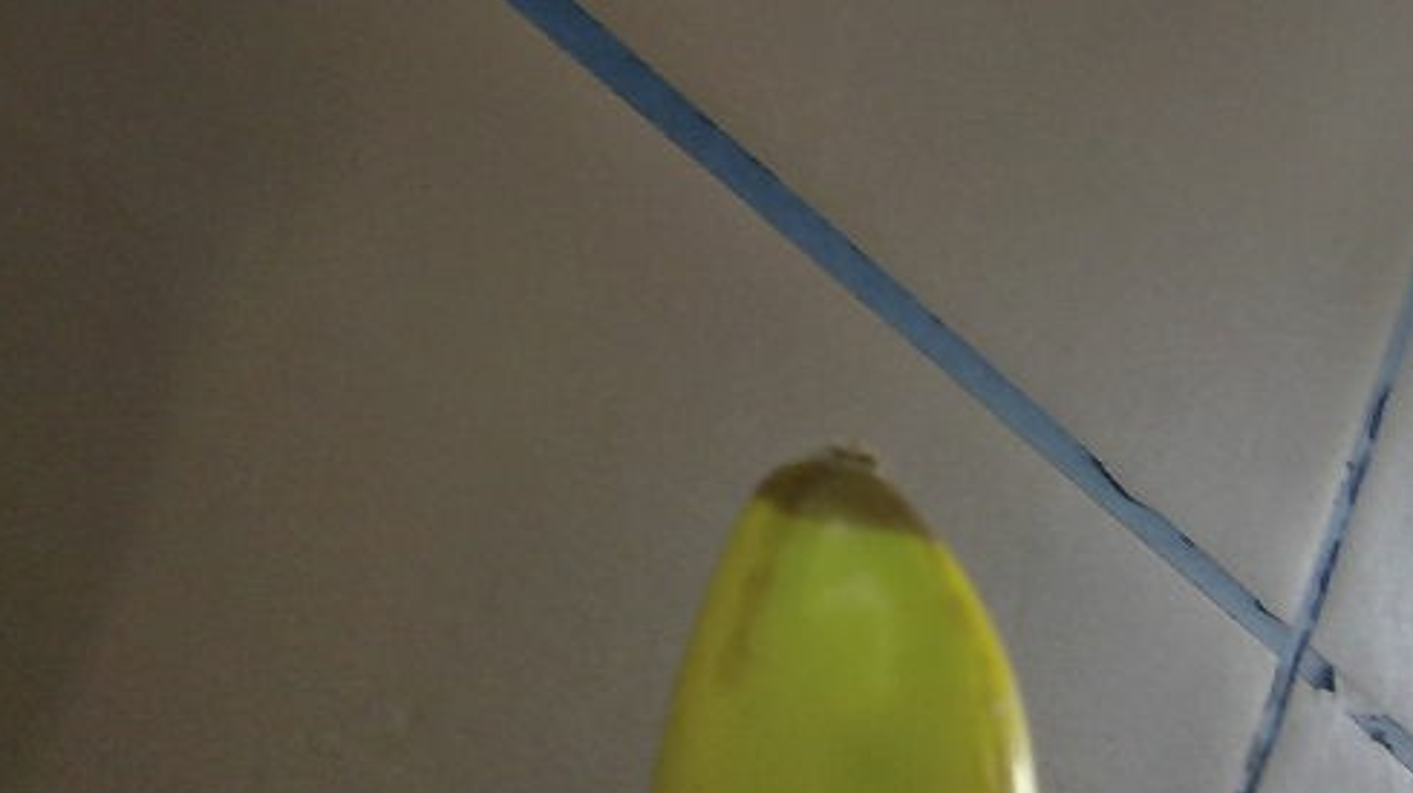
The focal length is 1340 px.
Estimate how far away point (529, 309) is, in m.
0.28
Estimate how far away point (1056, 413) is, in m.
0.36
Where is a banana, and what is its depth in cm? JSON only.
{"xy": [846, 780], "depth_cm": 12.7}
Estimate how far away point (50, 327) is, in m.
0.23
